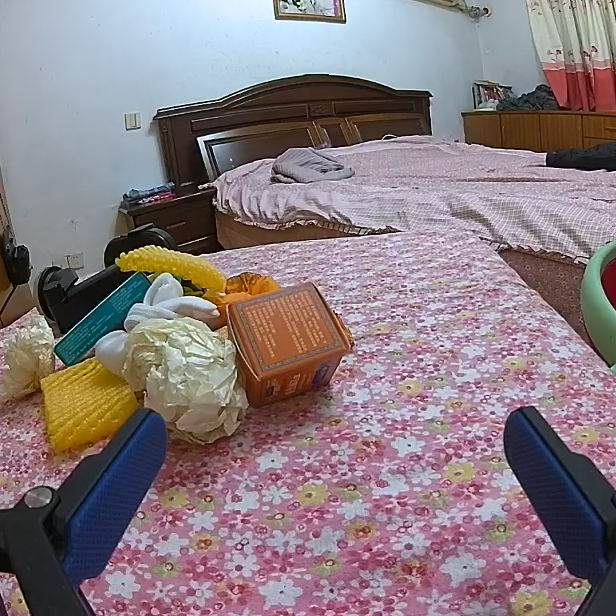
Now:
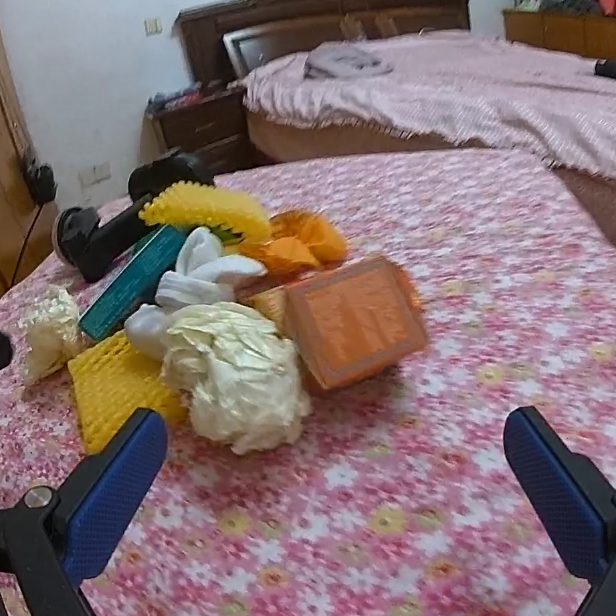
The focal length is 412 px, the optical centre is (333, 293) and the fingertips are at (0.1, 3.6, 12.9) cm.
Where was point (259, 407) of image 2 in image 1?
[201, 384]
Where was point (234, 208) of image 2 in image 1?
[196, 263]
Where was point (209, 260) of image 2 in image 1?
[171, 297]
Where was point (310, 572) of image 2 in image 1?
[239, 537]
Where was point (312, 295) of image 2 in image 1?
[250, 308]
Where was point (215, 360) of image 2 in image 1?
[168, 348]
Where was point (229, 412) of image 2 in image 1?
[176, 386]
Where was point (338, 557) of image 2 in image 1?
[264, 523]
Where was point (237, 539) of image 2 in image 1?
[175, 511]
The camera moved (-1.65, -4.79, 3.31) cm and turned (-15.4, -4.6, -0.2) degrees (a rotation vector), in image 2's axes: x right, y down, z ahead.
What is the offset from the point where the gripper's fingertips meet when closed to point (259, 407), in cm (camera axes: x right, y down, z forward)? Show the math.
In image 1: (201, 384)
Lens distortion: small
Corrected for the turn = (201, 384) rotated by (15.4, 4.6, 0.2) degrees = (239, 271)
Shift in y = 271 - 407 = -136 px
Pixels from centre = 271 - 293 = -22 px
Depth = (focal length · move down - pixels from centre · move ahead) / shift = (412 · (-4.79) - (-22) · 3.31) / (-136) = (-1973.48 - (-72.82)) / (-136) = -1900.66 / (-136) = 14.0 cm
Right of the camera ≈ -2.6 cm
Down from the camera ≈ 4.0 cm
Offset = (right, down, depth) - fingertips = (-2.6, 4.0, 14.0) - (0.1, 3.6, 12.9) = (-2.7, 0.4, 1.1) cm
Would the fingertips close on that exact spot? maybe
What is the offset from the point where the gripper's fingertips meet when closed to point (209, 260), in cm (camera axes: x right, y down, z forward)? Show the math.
In image 1: (171, 297)
Lens distortion: small
Corrected for the turn = (171, 297) rotated by (15.4, 4.6, 0.2) degrees = (204, 185)
Shift in y = 185 - 260 = -75 px
Pixels from centre = 185 - 293 = -108 px
Depth = (focal length · move down - pixels from centre · move ahead) / shift = (412 · (-4.79) - (-108) · 3.31) / (-75) = (-1973.48 - (-357.48)) / (-75) = -1616 / (-75) = 21.5 cm
Right of the camera ≈ -6.7 cm
Down from the camera ≈ -1.8 cm
Offset = (right, down, depth) - fingertips = (-6.7, -1.8, 21.5) - (0.1, 3.6, 12.9) = (-6.8, -5.4, 8.6) cm
Would the fingertips close on that exact spot? no
